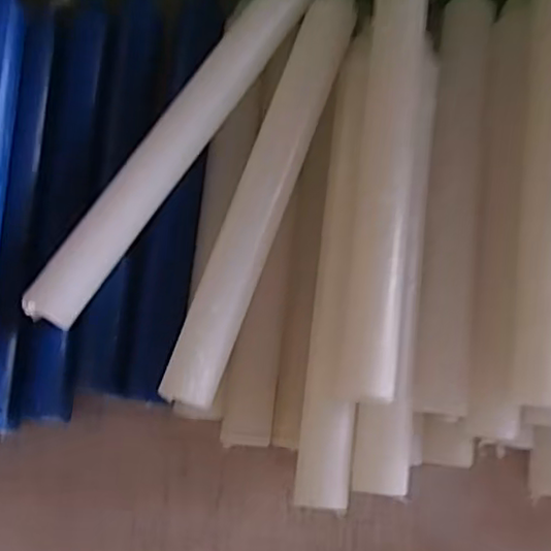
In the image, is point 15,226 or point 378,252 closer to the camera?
point 378,252

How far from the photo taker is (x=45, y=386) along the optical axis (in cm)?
29.1

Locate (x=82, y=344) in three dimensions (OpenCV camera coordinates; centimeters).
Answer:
(-8.6, 3.1, 29.4)

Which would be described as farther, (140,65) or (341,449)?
(140,65)

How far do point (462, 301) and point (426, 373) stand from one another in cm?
3.4

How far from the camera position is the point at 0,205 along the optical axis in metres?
0.295

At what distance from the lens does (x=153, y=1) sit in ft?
1.086

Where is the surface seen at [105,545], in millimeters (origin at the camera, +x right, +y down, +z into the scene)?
(-76, 121, 293)

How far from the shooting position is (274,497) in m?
0.300

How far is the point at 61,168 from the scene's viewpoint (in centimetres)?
31.4

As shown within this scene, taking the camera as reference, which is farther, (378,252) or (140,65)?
(140,65)

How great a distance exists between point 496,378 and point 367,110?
0.404 feet

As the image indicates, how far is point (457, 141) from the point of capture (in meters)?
0.302

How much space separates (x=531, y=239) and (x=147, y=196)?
0.164 metres

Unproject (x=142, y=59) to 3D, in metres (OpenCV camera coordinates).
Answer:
(-0.063, -0.102, 0.323)

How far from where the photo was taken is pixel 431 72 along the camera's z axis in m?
0.305

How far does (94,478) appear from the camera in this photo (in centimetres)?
29.9

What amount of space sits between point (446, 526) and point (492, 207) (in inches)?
5.69

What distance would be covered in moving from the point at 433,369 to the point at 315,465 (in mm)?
64

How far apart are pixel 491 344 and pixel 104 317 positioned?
166 millimetres

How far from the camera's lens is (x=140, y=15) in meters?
0.327
